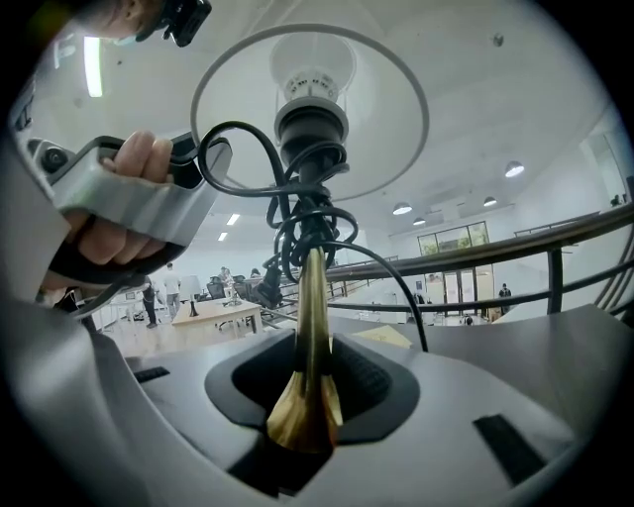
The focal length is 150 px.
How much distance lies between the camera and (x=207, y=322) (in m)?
0.99

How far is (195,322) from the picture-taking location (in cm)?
92.9

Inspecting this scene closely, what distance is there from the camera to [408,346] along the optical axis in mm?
312

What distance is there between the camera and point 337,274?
0.89 meters

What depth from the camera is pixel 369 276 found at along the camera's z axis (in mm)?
743

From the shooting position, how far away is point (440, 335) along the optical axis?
368mm

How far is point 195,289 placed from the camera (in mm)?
1048
